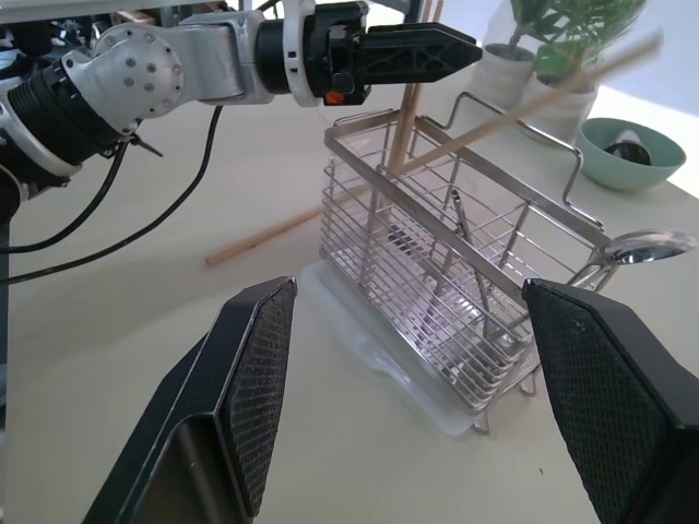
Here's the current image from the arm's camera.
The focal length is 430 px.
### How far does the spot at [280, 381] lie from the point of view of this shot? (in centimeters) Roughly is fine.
9 cm

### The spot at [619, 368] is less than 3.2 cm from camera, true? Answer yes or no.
no

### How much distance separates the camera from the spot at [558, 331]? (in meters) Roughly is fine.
0.09 m

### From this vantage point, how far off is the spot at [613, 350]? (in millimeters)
67 mm

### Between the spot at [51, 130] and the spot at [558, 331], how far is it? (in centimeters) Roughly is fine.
31 cm

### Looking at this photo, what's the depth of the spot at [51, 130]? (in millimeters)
266 mm

